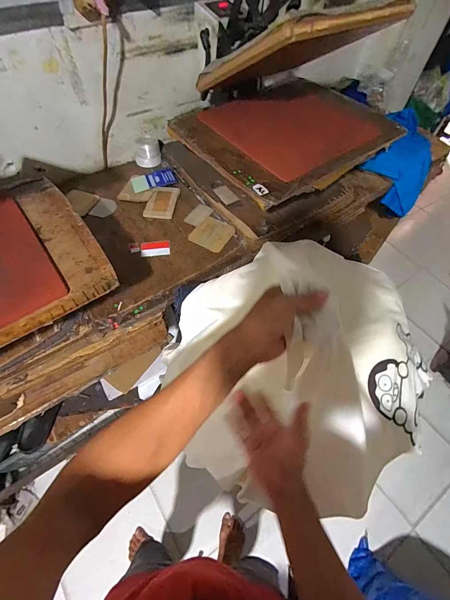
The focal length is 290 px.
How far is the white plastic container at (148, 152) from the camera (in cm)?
105.2
